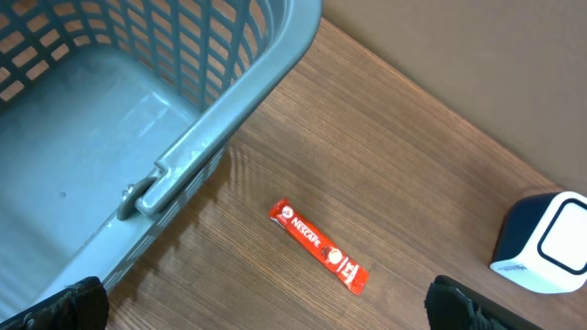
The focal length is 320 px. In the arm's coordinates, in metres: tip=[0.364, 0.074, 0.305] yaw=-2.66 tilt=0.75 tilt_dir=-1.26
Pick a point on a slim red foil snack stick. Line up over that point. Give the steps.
Slim red foil snack stick: at (351, 273)
Where the gripper would land: (226, 276)
Offset right in the picture ≈ 0.161 m
Offset up in the picture ≈ 0.005 m
Picture right, in the arm's axes = (cos(yaw), sin(yaw)) = (cos(-2.66), sin(-2.66)) = (-0.886, -0.463)
Picture up, in the arm's axes = (-sin(yaw), cos(yaw)) = (0.463, -0.886)
Move = offset right × picture right + offset up × picture up = 0.161 × (-0.886, -0.463) + 0.005 × (0.463, -0.886) = (-0.140, -0.079) m
Target = tip + move = (0.364, 0.074) + (-0.140, -0.079) = (0.224, -0.005) m
Length of the move = √((-0.140)² + (-0.079)²) = 0.161 m
Already lined up (within 0.02 m)? 0.161 ≥ 0.02, so no
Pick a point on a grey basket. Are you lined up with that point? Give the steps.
Grey basket: at (107, 89)
Where the gripper would land: (226, 276)
Offset right in the picture ≈ -0.164 m
Offset up in the picture ≈ 0.232 m
Picture right, in the arm's axes = (cos(yaw), sin(yaw)) = (cos(-2.66), sin(-2.66)) = (-0.886, -0.463)
Picture up, in the arm's axes = (-sin(yaw), cos(yaw)) = (0.463, -0.886)
Move = offset right × picture right + offset up × picture up = -0.164 × (-0.886, -0.463) + 0.232 × (0.463, -0.886) = (0.253, -0.130) m
Target = tip + move = (0.364, 0.074) + (0.253, -0.130) = (0.617, -0.056) m
Length of the move = √(0.253² + (-0.130)²) = 0.284 m
Lined up (within 0.02 m)? 0.284 ≥ 0.02, so no
